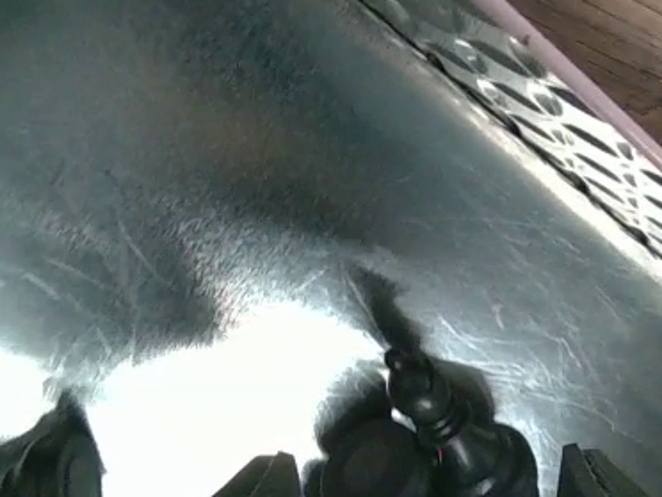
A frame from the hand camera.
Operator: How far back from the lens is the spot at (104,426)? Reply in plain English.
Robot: Roughly 12.0 cm.
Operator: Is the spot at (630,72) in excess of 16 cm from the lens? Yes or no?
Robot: No
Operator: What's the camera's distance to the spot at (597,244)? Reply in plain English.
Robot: The spot at (597,244) sits about 12.7 cm away.
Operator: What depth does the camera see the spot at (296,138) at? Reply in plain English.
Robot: It's roughly 11.3 cm from the lens.
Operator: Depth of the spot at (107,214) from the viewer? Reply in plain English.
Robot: Depth: 11.1 cm.
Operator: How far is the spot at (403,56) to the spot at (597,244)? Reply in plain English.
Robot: Just about 5.1 cm.
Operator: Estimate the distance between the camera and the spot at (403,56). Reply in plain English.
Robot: It's about 11.2 cm away.
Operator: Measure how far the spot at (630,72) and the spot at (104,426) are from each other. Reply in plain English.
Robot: Around 11.1 cm, point to point.
